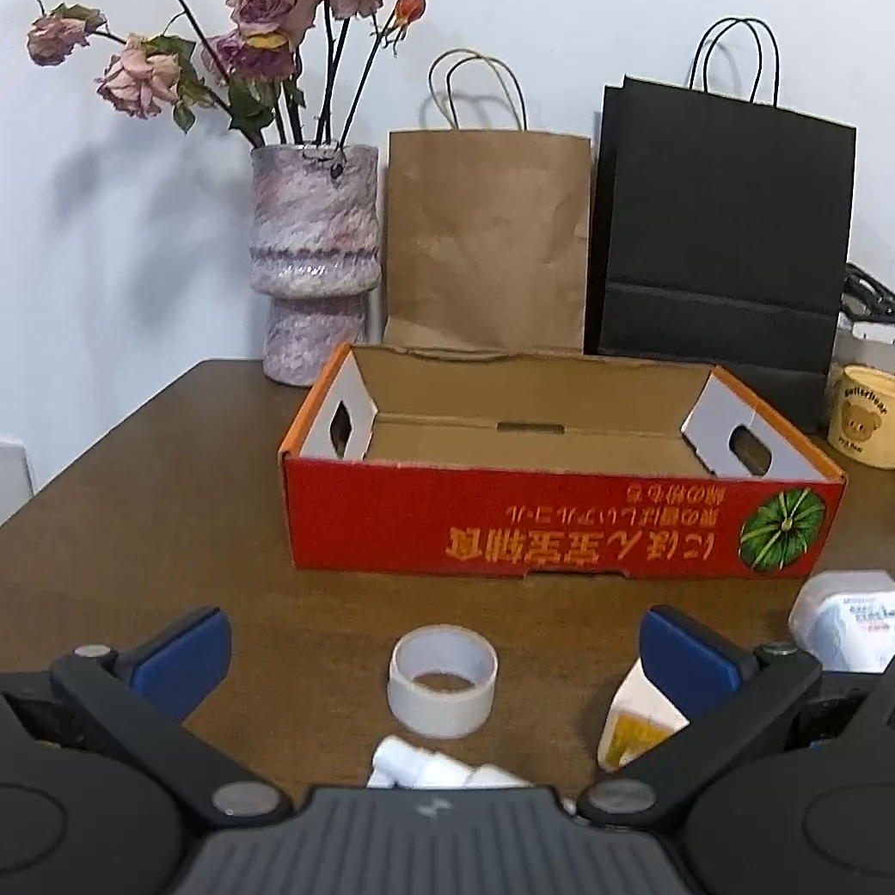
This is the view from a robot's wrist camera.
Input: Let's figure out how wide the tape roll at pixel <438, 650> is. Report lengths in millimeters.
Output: approx. 43 mm
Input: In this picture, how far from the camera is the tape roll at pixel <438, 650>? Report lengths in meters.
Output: approx. 0.278 m
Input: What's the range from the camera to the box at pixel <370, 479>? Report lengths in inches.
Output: approx. 12.9 in
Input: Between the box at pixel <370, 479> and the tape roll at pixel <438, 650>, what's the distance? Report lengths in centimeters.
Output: approx. 9.6 cm
